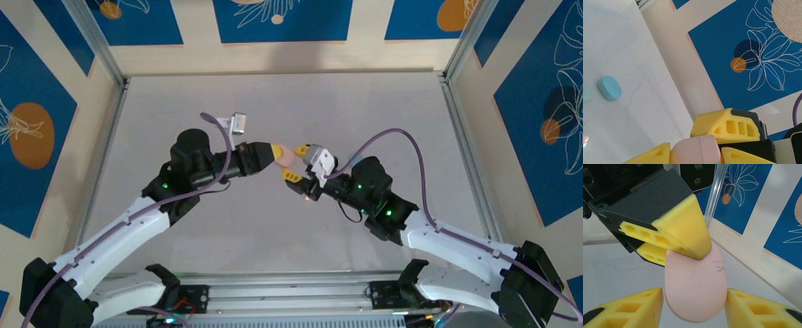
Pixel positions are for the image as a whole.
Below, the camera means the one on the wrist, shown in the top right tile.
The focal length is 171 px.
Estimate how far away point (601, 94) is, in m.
0.398
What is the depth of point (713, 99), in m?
0.752
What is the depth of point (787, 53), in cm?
62.6
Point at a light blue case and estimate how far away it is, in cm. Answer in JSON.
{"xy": [609, 87], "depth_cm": 39.9}
